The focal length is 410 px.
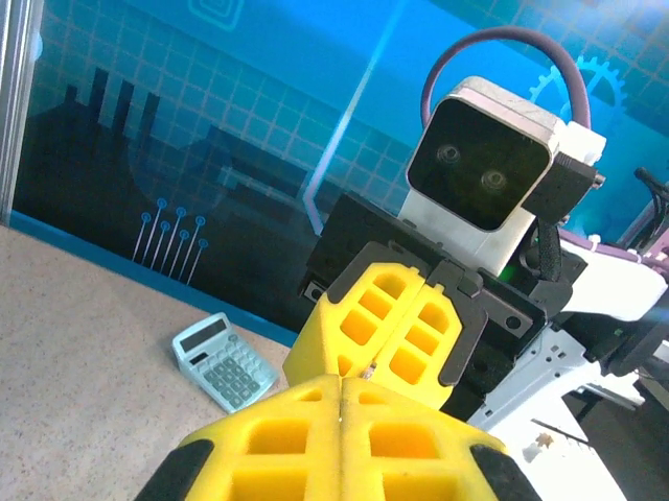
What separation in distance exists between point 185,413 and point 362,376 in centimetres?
49.3

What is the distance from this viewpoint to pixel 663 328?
39.5cm

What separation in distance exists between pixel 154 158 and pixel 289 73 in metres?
0.269

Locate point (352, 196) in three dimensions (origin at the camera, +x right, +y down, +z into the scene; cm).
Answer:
(0.8, -2.3, 17.4)

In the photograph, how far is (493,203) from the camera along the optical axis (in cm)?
14.4

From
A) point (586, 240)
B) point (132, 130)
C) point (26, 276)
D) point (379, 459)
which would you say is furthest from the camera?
point (132, 130)

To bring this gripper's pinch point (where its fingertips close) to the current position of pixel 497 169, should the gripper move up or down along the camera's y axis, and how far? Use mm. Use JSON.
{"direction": "up", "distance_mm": 61}

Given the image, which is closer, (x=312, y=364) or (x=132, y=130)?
(x=312, y=364)

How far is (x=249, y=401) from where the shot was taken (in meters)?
0.577

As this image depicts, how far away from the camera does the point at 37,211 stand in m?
0.735

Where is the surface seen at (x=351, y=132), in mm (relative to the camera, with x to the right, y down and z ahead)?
(28, -188, 648)

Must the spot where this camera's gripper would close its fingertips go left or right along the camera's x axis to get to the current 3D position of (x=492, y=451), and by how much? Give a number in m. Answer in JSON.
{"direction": "right", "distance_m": 0.023}

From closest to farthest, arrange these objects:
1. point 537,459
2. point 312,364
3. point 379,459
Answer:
1. point 379,459
2. point 312,364
3. point 537,459

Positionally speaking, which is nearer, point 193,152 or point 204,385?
point 204,385

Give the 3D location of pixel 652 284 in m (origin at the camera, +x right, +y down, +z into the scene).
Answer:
(0.295, 0.032, 0.372)

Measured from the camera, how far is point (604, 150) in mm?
639

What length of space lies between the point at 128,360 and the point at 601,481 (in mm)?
923

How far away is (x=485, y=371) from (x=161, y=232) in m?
0.682

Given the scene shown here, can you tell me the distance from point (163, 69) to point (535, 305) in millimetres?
651

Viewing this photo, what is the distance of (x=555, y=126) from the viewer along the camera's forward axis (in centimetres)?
13.0

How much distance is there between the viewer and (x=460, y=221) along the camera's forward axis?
0.170 meters

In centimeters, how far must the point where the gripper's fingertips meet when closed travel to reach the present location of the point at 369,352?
3.2

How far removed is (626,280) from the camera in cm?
36.0

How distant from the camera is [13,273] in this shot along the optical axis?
596 mm

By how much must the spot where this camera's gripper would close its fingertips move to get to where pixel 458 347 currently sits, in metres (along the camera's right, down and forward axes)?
(0.040, -0.002, 0.041)

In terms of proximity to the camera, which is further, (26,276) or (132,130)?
(132,130)

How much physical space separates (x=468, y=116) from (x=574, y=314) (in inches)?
15.03
